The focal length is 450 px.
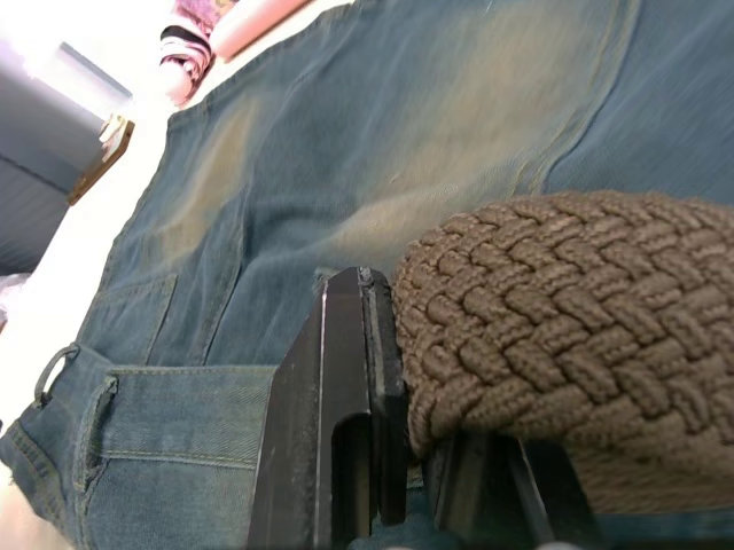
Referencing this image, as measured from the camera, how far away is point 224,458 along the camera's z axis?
0.19 metres

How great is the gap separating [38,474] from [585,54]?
15.14 inches

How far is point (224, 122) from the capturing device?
440 millimetres

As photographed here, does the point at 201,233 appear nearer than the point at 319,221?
No

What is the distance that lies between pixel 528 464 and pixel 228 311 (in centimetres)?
23.1

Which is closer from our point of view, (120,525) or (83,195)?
(120,525)

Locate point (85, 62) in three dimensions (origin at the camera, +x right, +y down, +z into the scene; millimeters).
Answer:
(-463, -339, 761)

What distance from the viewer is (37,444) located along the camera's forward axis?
31.1cm

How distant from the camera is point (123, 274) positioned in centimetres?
42.9

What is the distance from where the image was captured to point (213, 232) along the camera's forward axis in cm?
32.8

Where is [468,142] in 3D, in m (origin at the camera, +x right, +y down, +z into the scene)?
(0.045, -0.052, 0.194)

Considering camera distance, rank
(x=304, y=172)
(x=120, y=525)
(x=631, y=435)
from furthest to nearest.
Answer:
1. (x=304, y=172)
2. (x=120, y=525)
3. (x=631, y=435)

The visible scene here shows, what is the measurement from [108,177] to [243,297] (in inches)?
23.68

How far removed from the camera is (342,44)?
33.5cm

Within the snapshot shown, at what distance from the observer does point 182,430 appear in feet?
0.69

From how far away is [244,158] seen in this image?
36.1 centimetres

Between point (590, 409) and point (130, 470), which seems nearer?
point (590, 409)

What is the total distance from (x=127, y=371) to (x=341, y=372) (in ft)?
0.78

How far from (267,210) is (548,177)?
0.17 metres

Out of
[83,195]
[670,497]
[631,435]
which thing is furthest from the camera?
[83,195]

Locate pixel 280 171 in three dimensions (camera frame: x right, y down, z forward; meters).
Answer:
(-0.052, -0.060, 0.290)

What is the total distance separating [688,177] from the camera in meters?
0.12

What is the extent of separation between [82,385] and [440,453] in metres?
0.34
